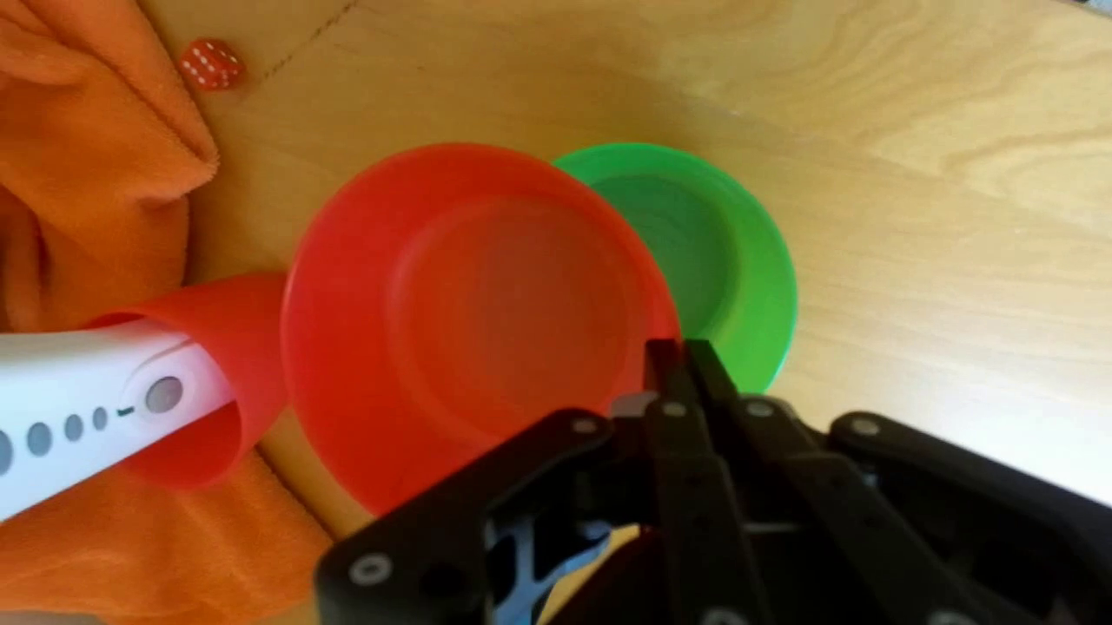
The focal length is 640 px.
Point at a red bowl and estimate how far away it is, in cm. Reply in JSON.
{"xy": [512, 304], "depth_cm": 21.3}
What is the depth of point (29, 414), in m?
0.201
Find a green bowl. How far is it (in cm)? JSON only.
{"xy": [770, 295], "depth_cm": 24.5}
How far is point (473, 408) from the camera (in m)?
0.221
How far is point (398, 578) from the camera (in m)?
0.083
